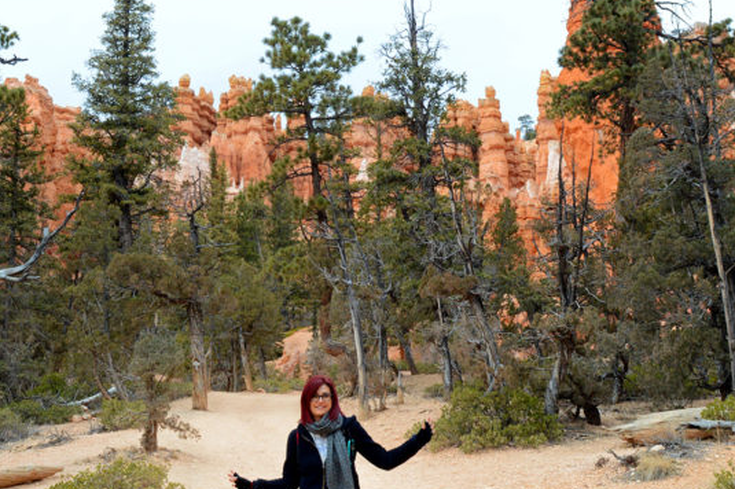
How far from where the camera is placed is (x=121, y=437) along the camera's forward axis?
15283 millimetres

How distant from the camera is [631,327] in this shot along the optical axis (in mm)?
14862

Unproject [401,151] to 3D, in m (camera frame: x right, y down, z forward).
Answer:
(0.74, -2.10, 17.72)

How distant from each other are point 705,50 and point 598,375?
8.90 meters

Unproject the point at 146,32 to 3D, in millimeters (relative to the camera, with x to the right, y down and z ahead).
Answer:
(-8359, -8011, 28725)

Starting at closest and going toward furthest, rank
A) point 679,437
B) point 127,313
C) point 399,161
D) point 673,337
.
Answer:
point 679,437 → point 673,337 → point 399,161 → point 127,313

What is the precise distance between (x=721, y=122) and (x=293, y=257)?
489 inches

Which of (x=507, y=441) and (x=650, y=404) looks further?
(x=650, y=404)

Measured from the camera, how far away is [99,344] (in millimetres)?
15493

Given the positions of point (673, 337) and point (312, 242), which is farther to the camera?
point (312, 242)

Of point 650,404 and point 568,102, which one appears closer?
point 650,404

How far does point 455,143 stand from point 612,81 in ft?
14.2

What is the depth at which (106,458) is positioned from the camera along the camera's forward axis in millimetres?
11996

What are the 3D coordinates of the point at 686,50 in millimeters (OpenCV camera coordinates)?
(7319, -4511, 18796)

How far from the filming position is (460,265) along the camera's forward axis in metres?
17.0

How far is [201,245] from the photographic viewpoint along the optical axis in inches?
944

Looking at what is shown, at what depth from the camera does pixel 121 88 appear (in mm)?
27516

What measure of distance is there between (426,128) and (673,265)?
5873mm

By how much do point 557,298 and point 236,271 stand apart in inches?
686

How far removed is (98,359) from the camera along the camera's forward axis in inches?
600

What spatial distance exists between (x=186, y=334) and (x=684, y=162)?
13983 millimetres

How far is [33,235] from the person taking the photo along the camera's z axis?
28713mm

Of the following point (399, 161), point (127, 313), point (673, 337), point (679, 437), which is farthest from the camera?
point (127, 313)
